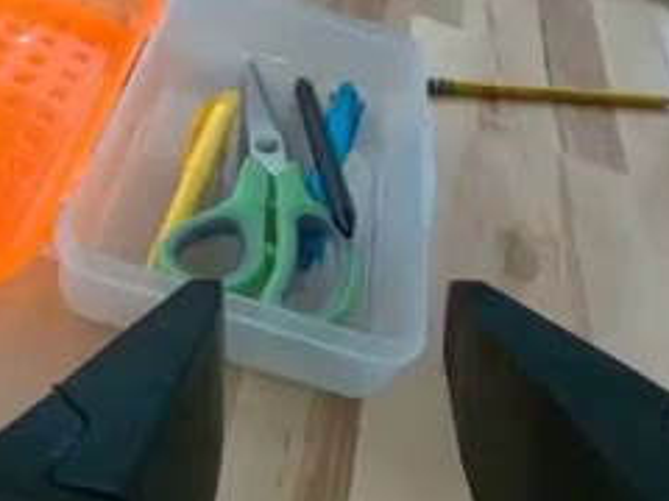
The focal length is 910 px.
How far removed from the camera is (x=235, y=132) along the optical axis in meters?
0.405

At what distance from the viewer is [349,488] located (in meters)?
0.309

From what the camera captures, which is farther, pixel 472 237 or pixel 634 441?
pixel 472 237

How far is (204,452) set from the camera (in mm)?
92

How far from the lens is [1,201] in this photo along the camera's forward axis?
0.336m

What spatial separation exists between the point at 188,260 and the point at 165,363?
255 mm

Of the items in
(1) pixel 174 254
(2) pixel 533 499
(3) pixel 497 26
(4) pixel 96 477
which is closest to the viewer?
(4) pixel 96 477

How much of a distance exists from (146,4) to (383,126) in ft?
0.440

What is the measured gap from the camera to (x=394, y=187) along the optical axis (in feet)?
1.323

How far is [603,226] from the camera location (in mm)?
464

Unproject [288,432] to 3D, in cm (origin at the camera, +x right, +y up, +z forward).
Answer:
(-1.7, -6.2, 31.5)

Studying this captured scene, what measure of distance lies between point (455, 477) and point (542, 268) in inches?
5.22

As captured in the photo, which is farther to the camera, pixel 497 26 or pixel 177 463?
pixel 497 26

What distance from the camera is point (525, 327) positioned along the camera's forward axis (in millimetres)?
94

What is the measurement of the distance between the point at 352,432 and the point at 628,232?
214mm

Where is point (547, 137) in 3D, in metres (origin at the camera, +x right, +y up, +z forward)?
(0.117, 0.063, 0.508)

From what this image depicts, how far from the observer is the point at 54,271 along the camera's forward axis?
32.9 cm

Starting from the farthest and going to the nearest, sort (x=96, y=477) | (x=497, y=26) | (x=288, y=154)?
(x=497, y=26), (x=288, y=154), (x=96, y=477)

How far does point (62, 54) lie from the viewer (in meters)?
0.414

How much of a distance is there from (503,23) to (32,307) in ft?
1.283

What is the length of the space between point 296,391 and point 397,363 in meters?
0.042

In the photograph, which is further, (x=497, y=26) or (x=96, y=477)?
(x=497, y=26)

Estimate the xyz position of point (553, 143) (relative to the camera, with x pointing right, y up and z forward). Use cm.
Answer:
(11.9, 6.0, 50.4)
